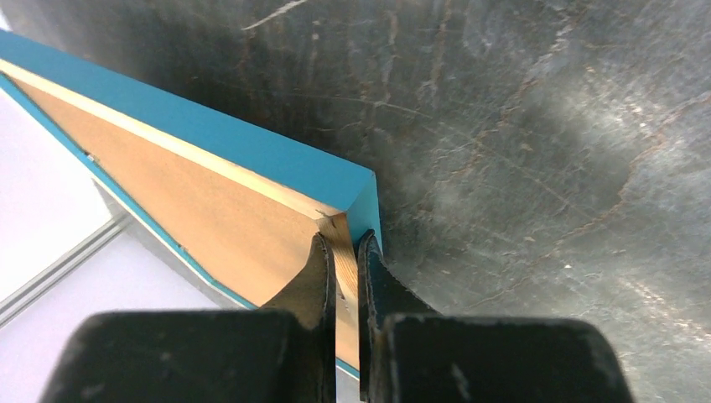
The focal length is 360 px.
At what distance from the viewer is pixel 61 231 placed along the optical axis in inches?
28.31

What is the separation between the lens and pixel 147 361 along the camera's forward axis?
0.103 ft

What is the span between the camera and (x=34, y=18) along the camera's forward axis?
328 millimetres

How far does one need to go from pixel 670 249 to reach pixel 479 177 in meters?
0.084

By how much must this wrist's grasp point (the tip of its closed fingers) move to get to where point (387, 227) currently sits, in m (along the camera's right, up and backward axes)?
(0.025, 0.000, -0.102)

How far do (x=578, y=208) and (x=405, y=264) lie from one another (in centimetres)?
13.3

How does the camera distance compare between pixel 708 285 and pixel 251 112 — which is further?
pixel 251 112

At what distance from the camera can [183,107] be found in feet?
0.521

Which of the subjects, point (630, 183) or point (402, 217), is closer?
point (630, 183)

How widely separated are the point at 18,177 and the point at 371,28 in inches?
25.62

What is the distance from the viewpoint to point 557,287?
0.203 metres

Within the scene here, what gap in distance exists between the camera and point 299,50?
0.620ft

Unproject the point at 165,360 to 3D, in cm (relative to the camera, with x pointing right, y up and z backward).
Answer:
(-1.6, -1.4, -3.2)

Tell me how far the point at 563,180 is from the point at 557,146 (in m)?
0.018

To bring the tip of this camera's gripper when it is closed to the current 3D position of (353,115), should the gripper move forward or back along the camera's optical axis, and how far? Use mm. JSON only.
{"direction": "forward", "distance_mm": 50}

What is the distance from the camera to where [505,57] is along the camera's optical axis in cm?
13.8

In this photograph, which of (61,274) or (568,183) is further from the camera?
(61,274)

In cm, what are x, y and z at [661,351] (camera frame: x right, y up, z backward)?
(16.6, -8.0, -19.4)

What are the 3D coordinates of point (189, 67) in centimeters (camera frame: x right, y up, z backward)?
(-11.5, 9.4, -25.2)

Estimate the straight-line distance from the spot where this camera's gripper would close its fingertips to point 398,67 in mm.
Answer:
83

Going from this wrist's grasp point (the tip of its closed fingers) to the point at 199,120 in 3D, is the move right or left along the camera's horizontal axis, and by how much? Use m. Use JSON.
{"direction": "left", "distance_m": 0.064}

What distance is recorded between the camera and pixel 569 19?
0.119m

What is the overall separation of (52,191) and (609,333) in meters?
0.795

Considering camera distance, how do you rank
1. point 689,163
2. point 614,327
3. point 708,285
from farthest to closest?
point 614,327
point 708,285
point 689,163

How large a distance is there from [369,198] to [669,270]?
0.141m

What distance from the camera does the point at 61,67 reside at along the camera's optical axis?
7.11 inches

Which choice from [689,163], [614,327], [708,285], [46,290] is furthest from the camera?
[46,290]
